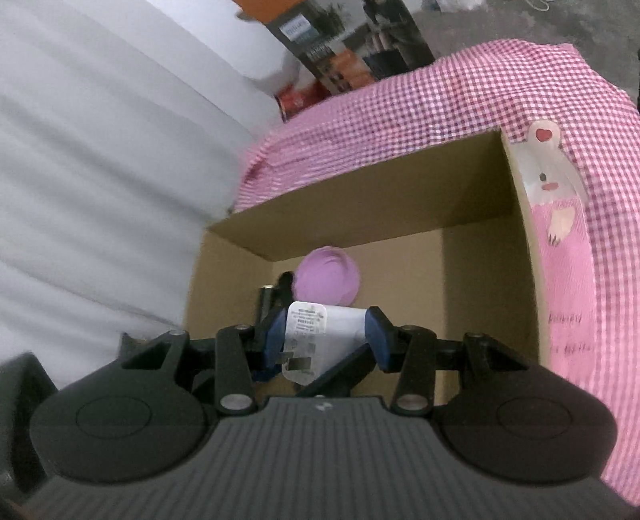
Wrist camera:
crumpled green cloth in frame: 0
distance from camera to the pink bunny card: 21.5 cm
